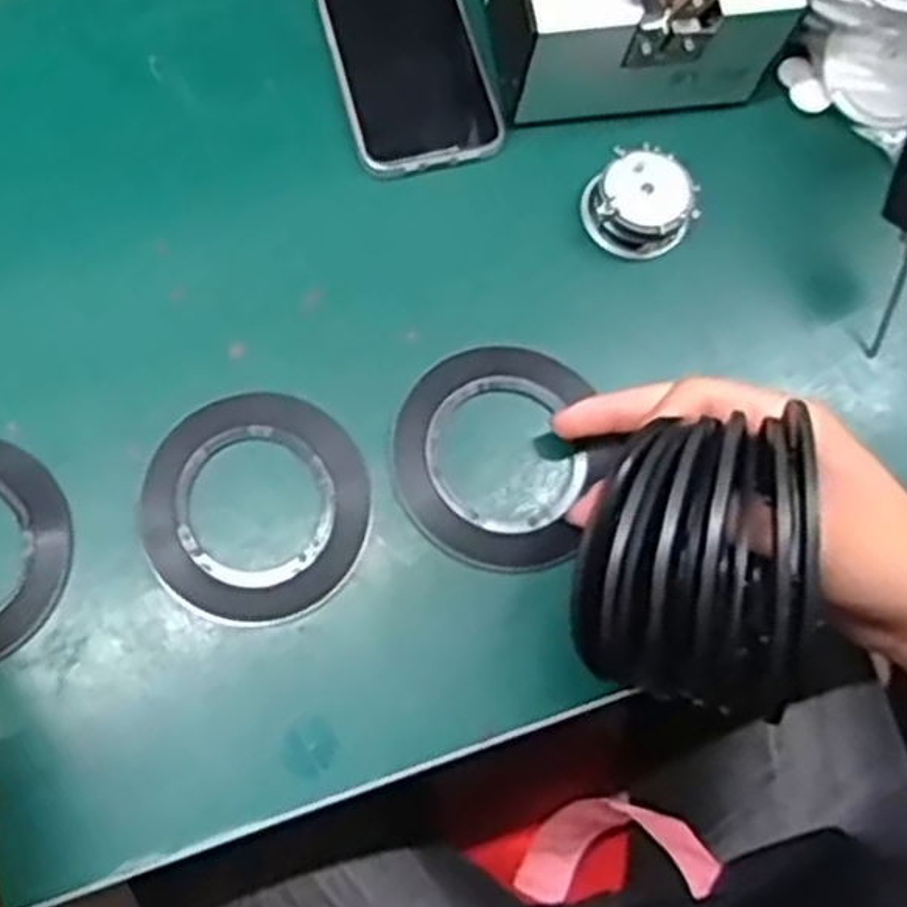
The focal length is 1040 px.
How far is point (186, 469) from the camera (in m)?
0.457
